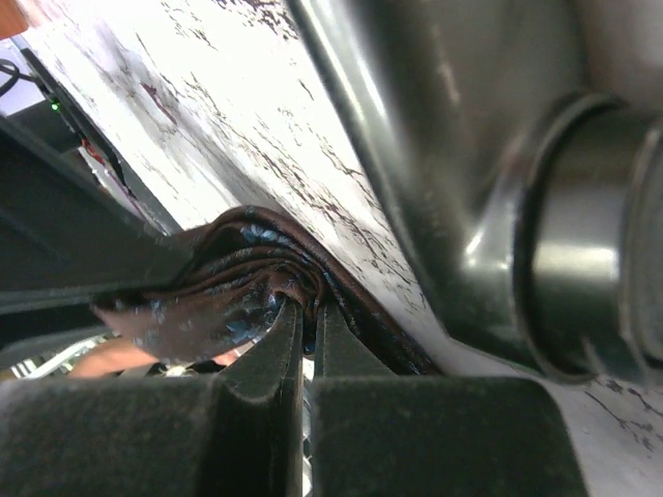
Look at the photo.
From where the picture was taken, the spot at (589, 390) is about 2.9 in away.
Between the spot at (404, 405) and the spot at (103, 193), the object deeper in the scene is the spot at (103, 193).
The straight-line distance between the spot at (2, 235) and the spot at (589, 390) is 6.2 in.
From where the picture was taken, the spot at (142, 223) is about 5.2 in away.
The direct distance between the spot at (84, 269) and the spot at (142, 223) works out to 0.9 in.
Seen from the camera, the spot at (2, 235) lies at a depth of 4.8 in.
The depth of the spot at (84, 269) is 4.8 in.
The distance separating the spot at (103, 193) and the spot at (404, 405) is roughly 5.2 in.
